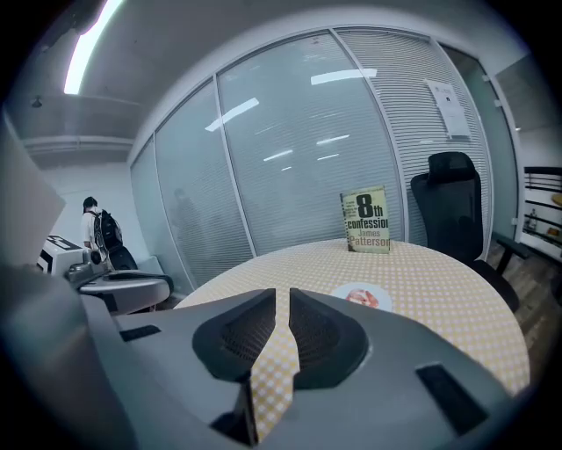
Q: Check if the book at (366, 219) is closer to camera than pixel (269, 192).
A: Yes.
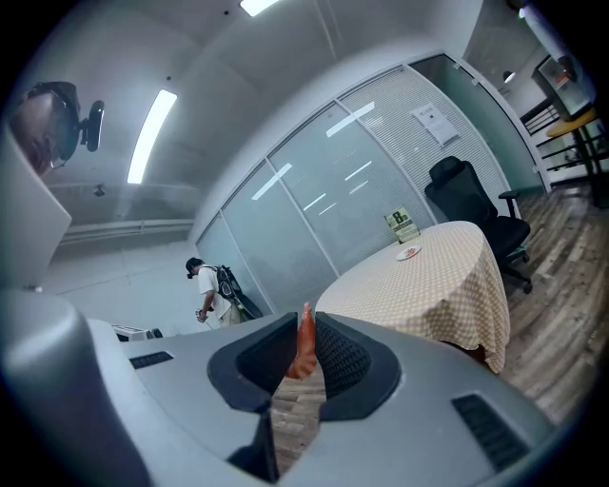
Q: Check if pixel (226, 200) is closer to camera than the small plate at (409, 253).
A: No.
